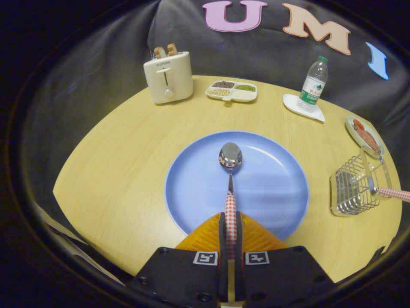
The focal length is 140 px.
Which is closer to where the photo was taken from, the white coaster at pixel column 303, row 108 or the spoon at pixel column 229, row 171? the spoon
Which is closer to where the photo was taken from, the spot at pixel column 263, row 156 or the cream toaster at pixel column 168, row 77? the spot at pixel column 263, row 156
Which is closer to where the photo was taken from, the spot at pixel column 177, row 205 or the spot at pixel column 235, row 134? the spot at pixel column 177, row 205
Which is closer to where the photo was taken from, the blue plate at pixel column 272, row 189 or the spot at pixel column 170, row 116? the blue plate at pixel column 272, row 189
Which is closer to where the photo was taken from, the spot at pixel column 125, row 139 or the spot at pixel column 227, row 223? the spot at pixel column 227, row 223
